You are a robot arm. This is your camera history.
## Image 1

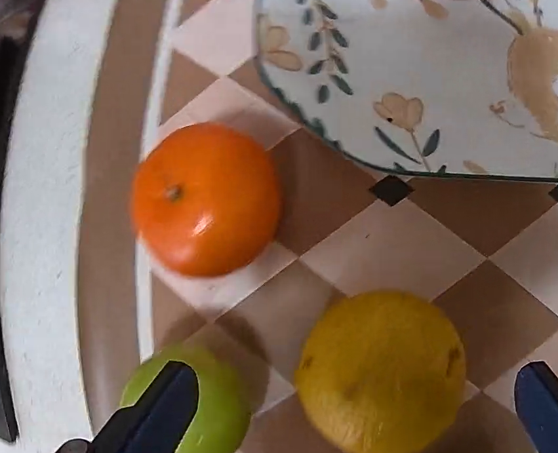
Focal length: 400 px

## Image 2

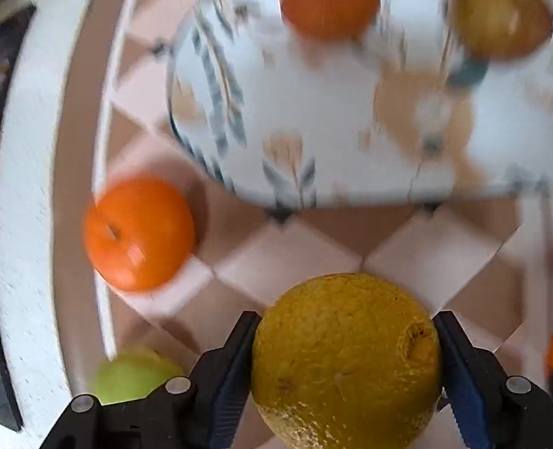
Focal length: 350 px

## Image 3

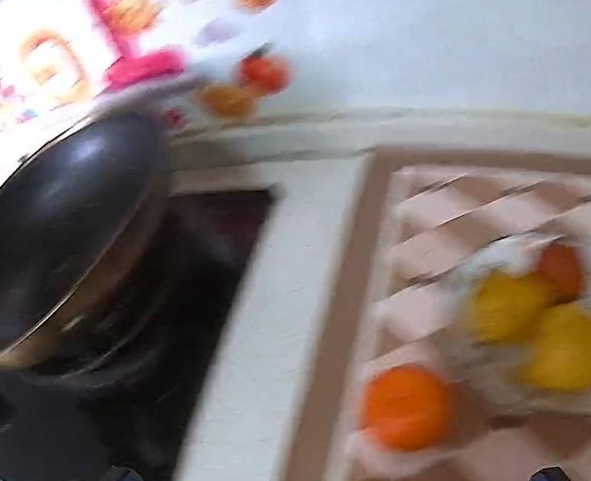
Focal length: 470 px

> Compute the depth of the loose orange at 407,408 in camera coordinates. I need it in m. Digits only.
0.29
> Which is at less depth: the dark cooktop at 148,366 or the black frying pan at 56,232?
dark cooktop
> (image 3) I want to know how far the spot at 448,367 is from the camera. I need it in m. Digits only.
0.34
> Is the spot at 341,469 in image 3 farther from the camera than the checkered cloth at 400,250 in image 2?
Yes
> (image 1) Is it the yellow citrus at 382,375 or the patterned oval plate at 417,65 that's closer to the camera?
yellow citrus
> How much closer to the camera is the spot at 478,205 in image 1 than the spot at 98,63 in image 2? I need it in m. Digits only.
0.06
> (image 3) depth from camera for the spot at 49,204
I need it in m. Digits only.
0.51
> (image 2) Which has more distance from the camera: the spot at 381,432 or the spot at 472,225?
spot at 472,225
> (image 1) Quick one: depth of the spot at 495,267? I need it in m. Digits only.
0.15
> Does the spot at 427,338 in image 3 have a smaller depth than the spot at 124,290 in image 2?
No
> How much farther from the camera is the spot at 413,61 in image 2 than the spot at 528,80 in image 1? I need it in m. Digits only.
0.04
